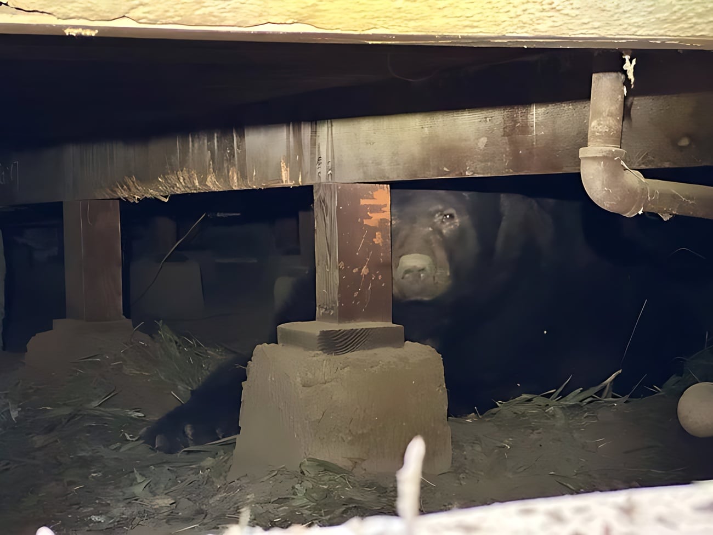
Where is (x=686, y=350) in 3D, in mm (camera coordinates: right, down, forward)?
(2193, 553, 4957)

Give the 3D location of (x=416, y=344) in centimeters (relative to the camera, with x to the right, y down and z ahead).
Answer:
(26, 33, 323)

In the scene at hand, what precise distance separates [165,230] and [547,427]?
4.15 m

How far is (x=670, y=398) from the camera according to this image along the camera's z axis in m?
4.40

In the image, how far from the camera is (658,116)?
2371mm

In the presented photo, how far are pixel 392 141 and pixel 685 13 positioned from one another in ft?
5.56

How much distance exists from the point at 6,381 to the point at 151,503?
8.68 ft

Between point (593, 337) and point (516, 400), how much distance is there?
80cm

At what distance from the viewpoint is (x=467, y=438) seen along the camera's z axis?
12.3 feet

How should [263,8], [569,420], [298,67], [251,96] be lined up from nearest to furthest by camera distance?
[263,8] < [298,67] < [251,96] < [569,420]

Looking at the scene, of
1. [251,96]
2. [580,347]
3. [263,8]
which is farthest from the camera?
[580,347]

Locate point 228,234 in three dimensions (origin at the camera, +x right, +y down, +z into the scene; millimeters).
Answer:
(-1223, -321, 7168)

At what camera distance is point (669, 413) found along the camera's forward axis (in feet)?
13.5

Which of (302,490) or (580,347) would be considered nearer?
(302,490)

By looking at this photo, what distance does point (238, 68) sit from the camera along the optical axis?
2.65 m

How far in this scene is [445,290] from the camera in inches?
202

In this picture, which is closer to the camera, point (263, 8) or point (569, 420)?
point (263, 8)

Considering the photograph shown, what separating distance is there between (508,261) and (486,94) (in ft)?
8.41

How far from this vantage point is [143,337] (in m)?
5.21

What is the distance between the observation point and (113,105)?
3.52 meters

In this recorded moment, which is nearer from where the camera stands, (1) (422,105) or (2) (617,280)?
(1) (422,105)

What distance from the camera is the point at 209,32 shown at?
1261 mm

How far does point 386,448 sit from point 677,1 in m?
2.10
